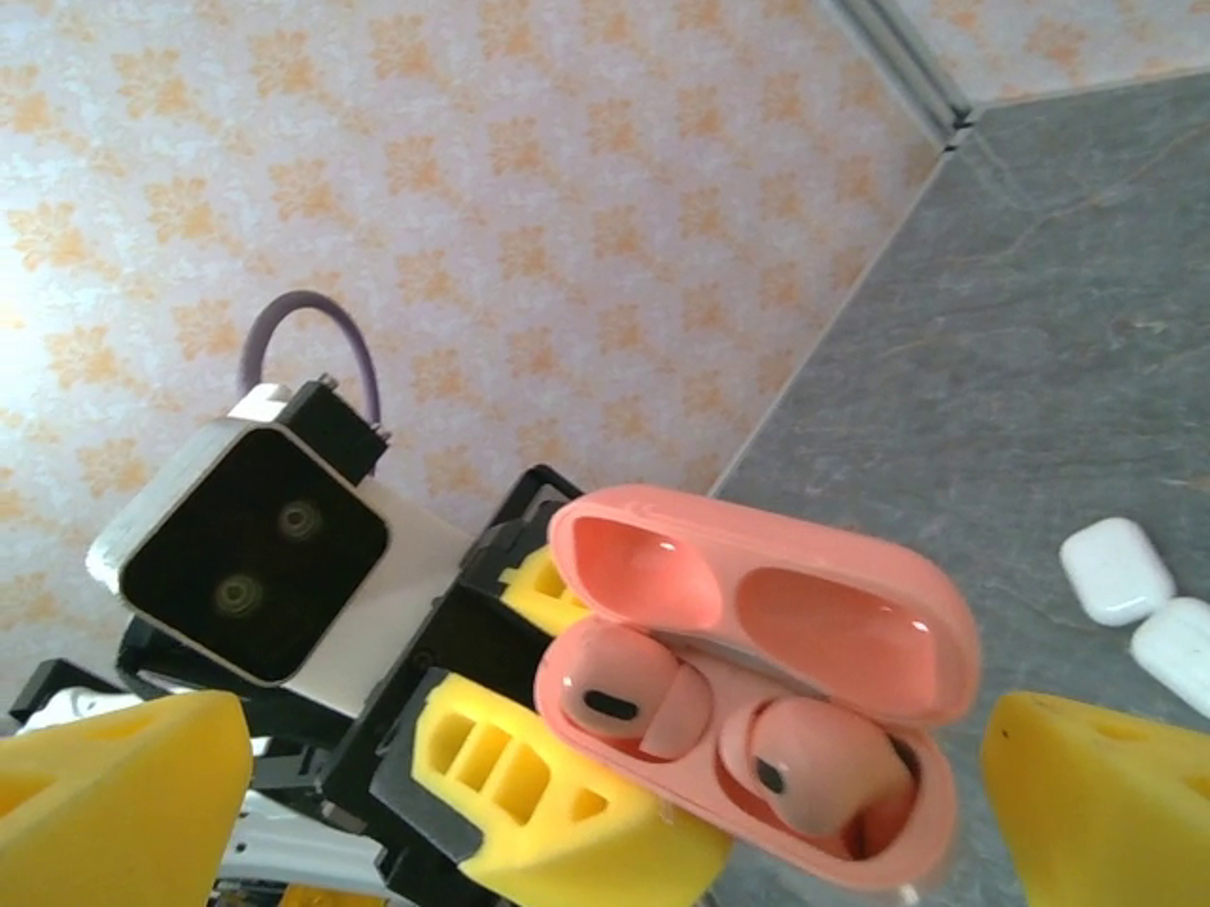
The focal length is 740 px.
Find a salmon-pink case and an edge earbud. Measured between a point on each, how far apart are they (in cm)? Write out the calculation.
Salmon-pink case: pixel (783, 605), depth ≈ 9.4 cm
Edge earbud: pixel (628, 690), depth ≈ 9.9 cm
Offset across the image ≈ 2.3 cm
Depth offset = 9.9 − 9.4 = 0.5 cm
Straight-line distance = √(offset across the image² + depth offset²) = √(2.3² + 0.5²) = 2.4 cm
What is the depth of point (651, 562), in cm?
10.9
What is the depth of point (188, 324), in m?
0.61
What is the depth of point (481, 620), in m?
0.17
